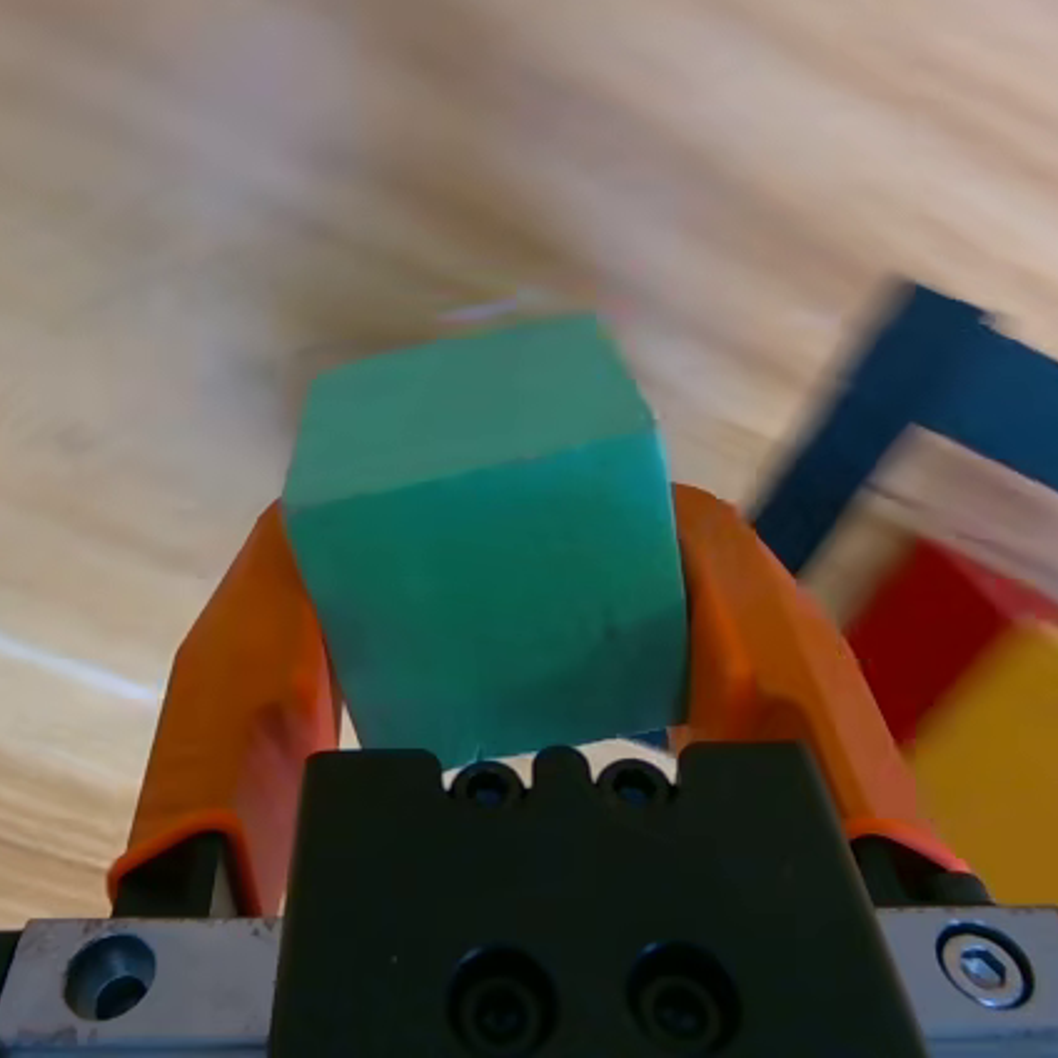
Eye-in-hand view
the green cube grip opening ... 4.2cm
